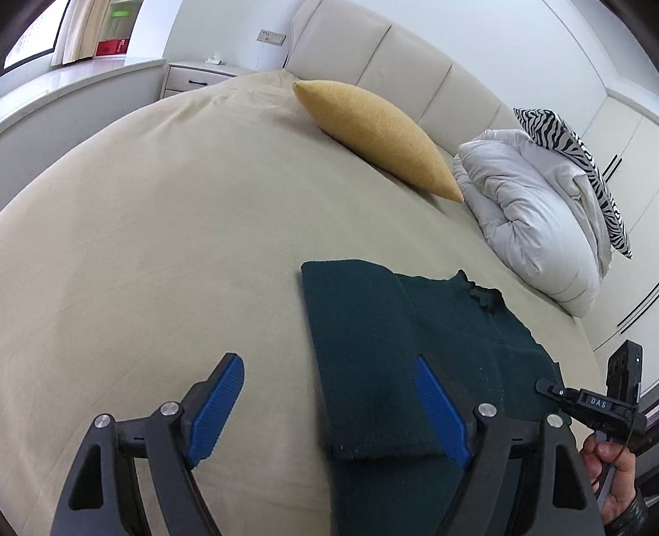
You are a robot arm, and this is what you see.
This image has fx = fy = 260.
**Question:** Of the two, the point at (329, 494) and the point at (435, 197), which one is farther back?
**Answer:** The point at (435, 197)

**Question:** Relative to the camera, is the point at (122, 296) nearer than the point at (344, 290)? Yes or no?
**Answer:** Yes

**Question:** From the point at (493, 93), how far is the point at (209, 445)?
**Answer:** 2.041 meters

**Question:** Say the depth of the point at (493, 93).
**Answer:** 1.206 meters

